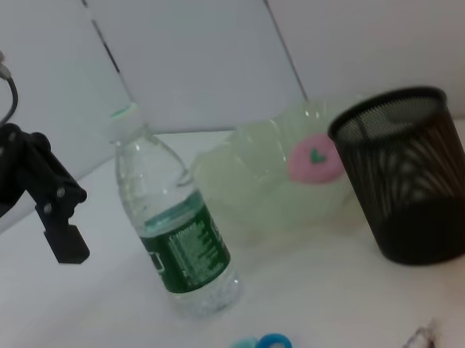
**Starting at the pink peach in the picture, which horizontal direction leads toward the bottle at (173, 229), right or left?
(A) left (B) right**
(A)

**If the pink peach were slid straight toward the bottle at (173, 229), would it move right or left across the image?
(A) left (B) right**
(A)

